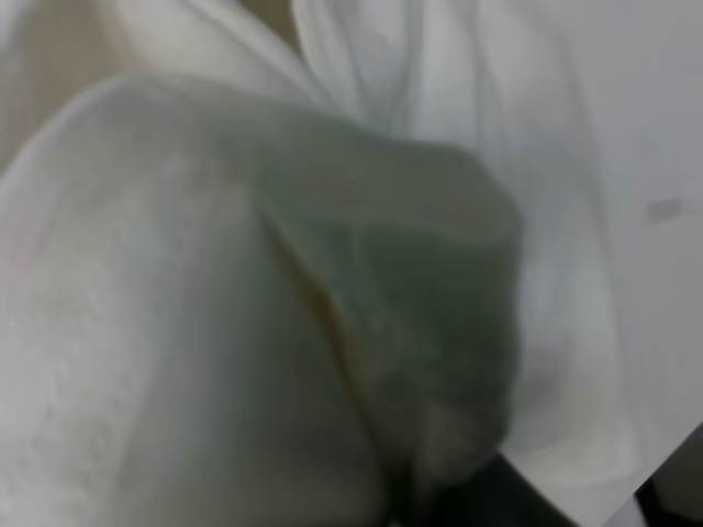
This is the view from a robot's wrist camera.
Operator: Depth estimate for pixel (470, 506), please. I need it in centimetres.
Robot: 8.3 centimetres.
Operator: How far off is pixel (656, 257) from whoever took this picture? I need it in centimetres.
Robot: 36.4 centimetres.
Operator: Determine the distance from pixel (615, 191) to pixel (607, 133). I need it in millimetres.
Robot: 30 millimetres.
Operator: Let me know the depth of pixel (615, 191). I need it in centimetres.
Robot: 34.1 centimetres.
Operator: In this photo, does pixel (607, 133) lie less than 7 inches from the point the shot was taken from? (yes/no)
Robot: No.
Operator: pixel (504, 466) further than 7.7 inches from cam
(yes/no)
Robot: No.
